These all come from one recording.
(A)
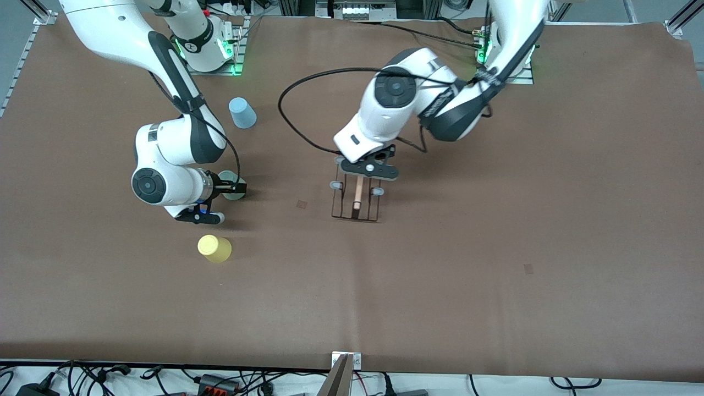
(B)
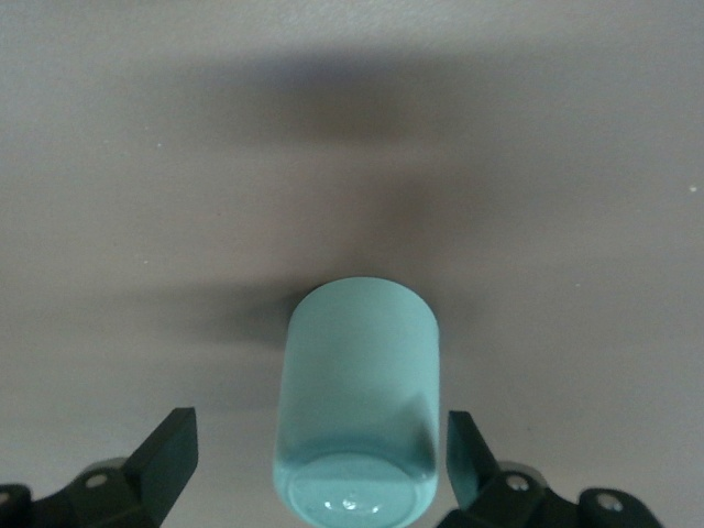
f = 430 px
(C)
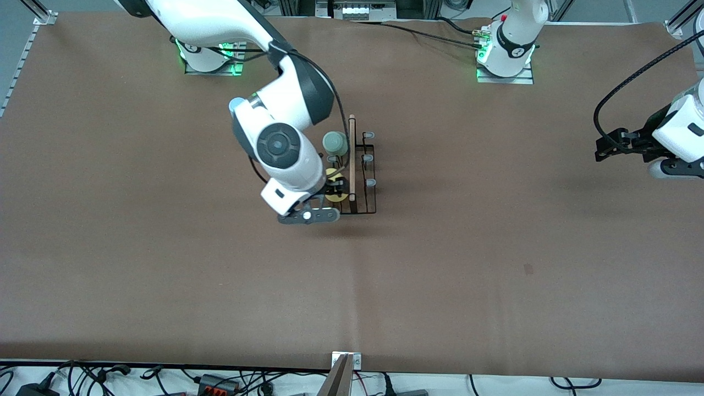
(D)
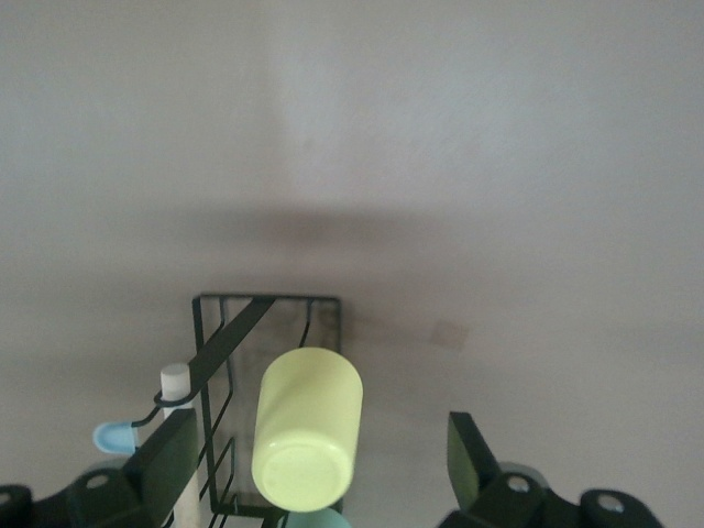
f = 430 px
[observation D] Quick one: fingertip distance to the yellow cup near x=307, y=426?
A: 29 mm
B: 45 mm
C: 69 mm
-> C
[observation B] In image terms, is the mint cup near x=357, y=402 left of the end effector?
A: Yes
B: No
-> B
